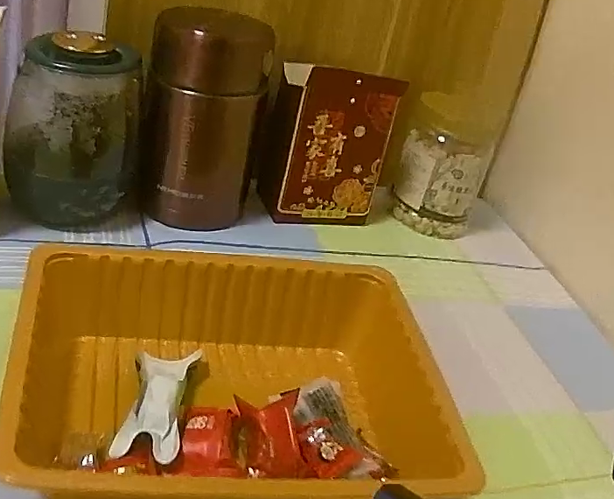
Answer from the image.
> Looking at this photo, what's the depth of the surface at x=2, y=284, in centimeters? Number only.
48.2
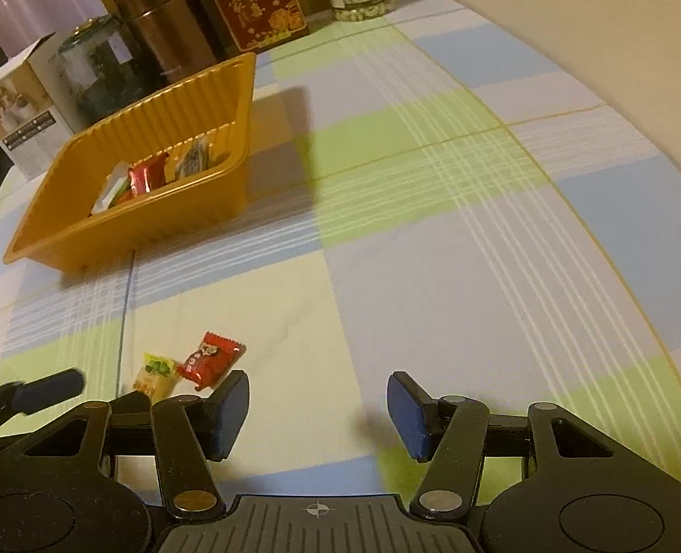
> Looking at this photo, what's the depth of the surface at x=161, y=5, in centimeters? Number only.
44.8
